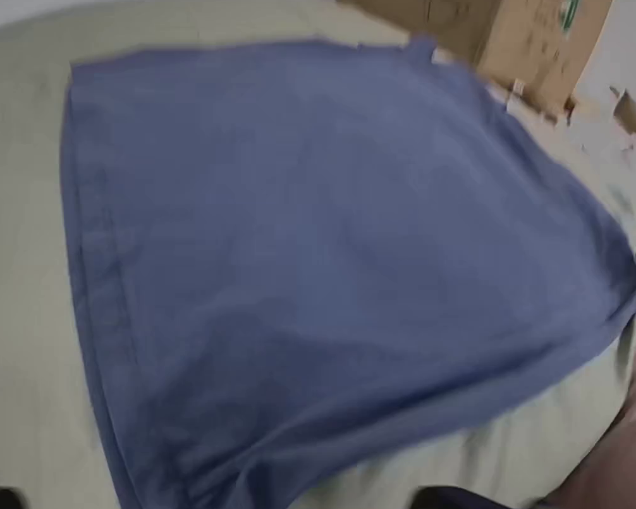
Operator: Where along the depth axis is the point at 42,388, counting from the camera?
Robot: Roughly 119 mm from the viewpoint.
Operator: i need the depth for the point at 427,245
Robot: About 257 mm.
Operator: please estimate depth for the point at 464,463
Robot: 176 mm, roughly.
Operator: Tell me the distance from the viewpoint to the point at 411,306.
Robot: I'd say 218 mm.
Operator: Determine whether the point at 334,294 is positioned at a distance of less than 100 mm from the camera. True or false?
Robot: false
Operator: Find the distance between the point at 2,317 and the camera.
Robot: Approximately 133 mm.
